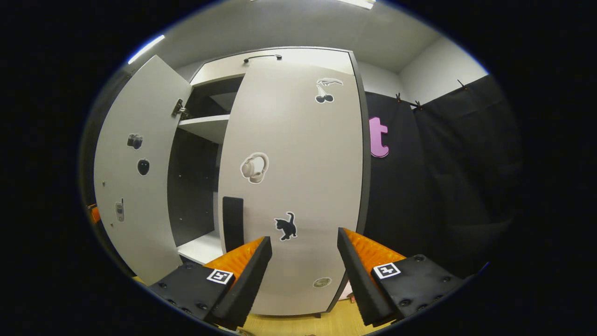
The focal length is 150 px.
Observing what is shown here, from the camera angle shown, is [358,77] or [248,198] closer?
[248,198]

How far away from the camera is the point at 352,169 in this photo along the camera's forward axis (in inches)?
9.91

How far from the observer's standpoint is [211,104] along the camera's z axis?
43.6 centimetres

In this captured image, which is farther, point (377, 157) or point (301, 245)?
point (377, 157)

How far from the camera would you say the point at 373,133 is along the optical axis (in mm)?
768

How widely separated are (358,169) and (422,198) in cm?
78.6

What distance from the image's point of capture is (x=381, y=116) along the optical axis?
769 mm

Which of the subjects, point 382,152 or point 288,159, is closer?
point 288,159

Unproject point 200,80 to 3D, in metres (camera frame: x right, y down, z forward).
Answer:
(-0.311, -0.326, 0.301)

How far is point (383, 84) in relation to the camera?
1.185 metres

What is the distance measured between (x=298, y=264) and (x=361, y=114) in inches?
14.05

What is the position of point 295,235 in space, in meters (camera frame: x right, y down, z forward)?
(-0.006, 0.123, 0.233)

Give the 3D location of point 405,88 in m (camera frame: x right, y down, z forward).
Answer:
(1.252, -1.116, 1.155)

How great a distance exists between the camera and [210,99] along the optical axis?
42.2cm

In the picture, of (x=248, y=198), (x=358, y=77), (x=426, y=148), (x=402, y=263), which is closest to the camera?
(x=402, y=263)

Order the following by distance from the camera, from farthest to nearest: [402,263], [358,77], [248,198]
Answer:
1. [358,77]
2. [248,198]
3. [402,263]

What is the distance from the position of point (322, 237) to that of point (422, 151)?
2.956ft

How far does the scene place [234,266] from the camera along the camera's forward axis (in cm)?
7.9

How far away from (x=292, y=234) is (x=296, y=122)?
0.216 meters

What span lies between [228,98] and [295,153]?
0.415m

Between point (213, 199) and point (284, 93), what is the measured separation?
56.5cm

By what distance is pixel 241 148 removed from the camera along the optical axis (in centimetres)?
22.9

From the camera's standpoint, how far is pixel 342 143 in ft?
0.833
